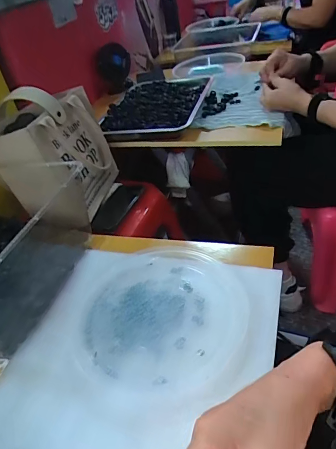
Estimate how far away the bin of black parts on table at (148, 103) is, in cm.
95.2
